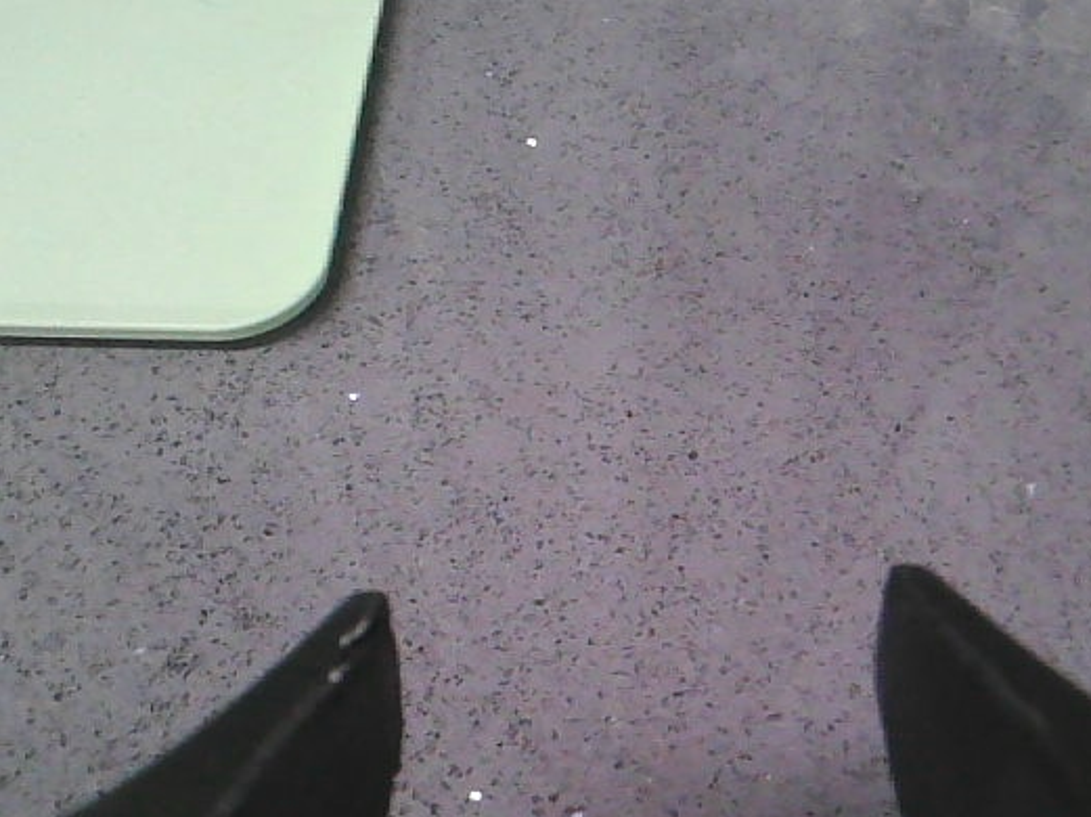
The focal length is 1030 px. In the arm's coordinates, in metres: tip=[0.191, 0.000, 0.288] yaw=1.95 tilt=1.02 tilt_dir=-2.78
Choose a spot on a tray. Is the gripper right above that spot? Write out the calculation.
Tray: at (166, 53)
Where the gripper would land: below the picture
Gap right in the picture ≈ -0.203 m
Gap up in the picture ≈ 0.342 m
Picture right, in the arm's axes = (cos(yaw), sin(yaw)) = (cos(1.95), sin(1.95)) = (-0.370, 0.929)
Picture up, in the arm's axes = (-sin(yaw), cos(yaw)) = (-0.929, -0.370)
Move = gap right · picture right + gap up · picture up = -0.203 · (-0.370, 0.929) + 0.342 · (-0.929, -0.370) = (-0.243, -0.315) m
Goal = tip + move = (0.191, 0.000) + (-0.243, -0.315) = (-0.052, -0.315) m
Length of the move = √((-0.243)² + (-0.315)²) = 0.398 m
Lined up (within 0.02 m)? 0.398 ≥ 0.02, so no
